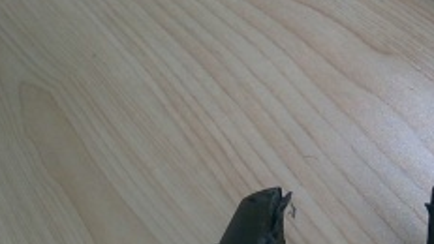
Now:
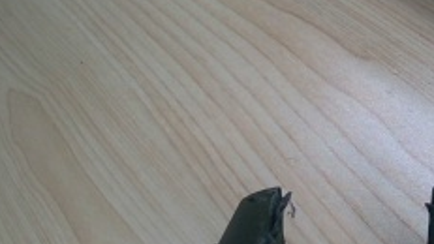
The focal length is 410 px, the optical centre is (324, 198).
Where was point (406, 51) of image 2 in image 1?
[430, 46]
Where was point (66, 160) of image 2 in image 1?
[79, 155]
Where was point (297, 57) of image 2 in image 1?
[316, 51]
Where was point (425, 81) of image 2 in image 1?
out of view
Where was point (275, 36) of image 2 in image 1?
[293, 30]
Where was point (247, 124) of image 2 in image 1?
[263, 120]
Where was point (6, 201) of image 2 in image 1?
[18, 196]
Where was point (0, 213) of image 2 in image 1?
[13, 207]
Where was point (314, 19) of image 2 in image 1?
[334, 13]
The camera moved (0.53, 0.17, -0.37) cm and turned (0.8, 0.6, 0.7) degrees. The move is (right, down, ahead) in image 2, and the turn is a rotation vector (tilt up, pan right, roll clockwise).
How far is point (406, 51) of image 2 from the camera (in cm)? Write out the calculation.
Same point in image 1: (430, 46)
Lens distortion: small
Without the rotation = (430, 46) rotated by (-0.8, -0.6, -0.7) degrees = (423, 52)
Shift in x = 423 - 406 = 17 px
Pixels from centre = 423 - 324 = 99 px
Depth = (focal length × move right - pixels from centre × move ahead) / shift = (410 × 0.53 - 99 × (-0.37)) / 17 = (217.3 - (-36.63)) / 17 = 253.93 / 17 = 14.9 cm
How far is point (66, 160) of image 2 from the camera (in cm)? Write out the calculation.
Same point in image 1: (79, 155)
Lens distortion: small
Without the rotation = (79, 155) rotated by (-0.8, -0.6, -0.7) degrees = (73, 164)
Shift in x = 73 - 66 = 7 px, too small to triangulate
Depth by eye ≈ 19.2 cm
